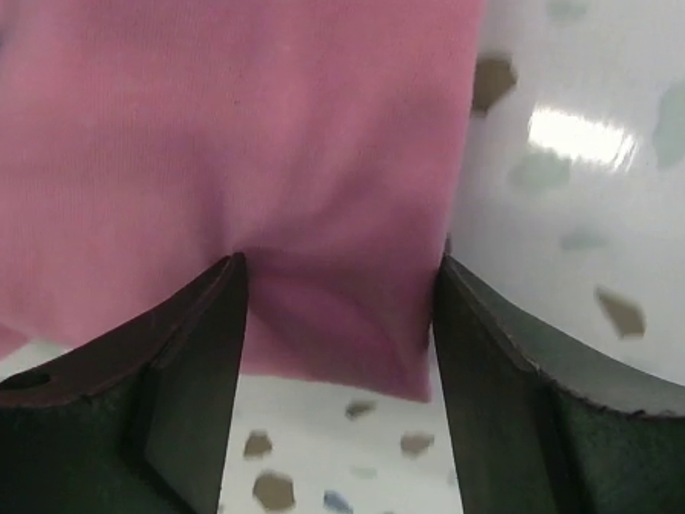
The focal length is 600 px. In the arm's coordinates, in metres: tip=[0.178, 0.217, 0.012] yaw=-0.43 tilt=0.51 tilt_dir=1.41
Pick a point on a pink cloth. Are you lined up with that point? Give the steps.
Pink cloth: at (233, 6)
Spot straight below the gripper: (336, 271)
Offset right in the image ≈ -0.020 m
Offset up in the image ≈ 0.063 m
Image right, in the arm's axes = (cos(yaw), sin(yaw)) = (cos(-0.43), sin(-0.43)) = (0.909, -0.417)
Image up, in the arm's axes = (-sin(yaw), cos(yaw)) = (0.417, 0.909)
Move = offset right × image right + offset up × image up = -0.020 × (0.909, -0.417) + 0.063 × (0.417, 0.909) = (0.008, 0.066) m
Target = tip + move = (0.178, 0.217) + (0.008, 0.066) = (0.186, 0.283) m
Length of the move = √(0.008² + 0.066²) = 0.066 m
Lined up (within 0.02 m)? 0.066 ≥ 0.02, so no
